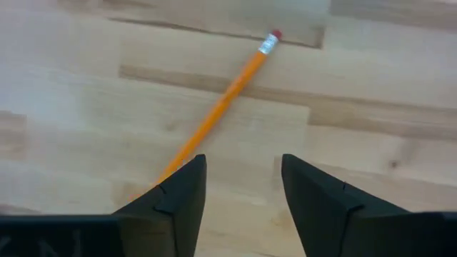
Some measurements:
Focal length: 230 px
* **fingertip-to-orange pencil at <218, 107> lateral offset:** left 2 cm
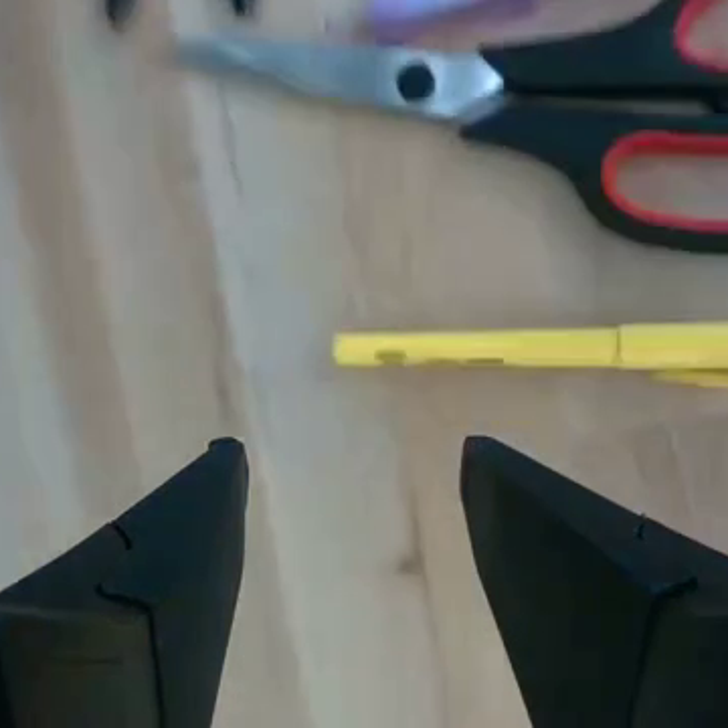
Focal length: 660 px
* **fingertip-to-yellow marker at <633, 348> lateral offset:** right 7 cm
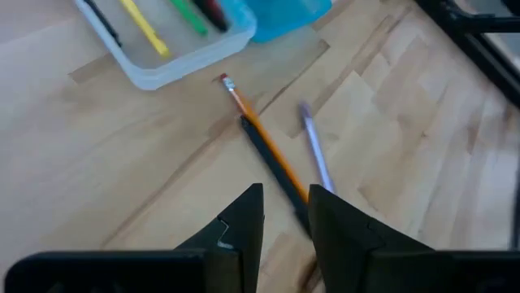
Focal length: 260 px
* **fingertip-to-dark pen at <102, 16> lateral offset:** left 16 cm
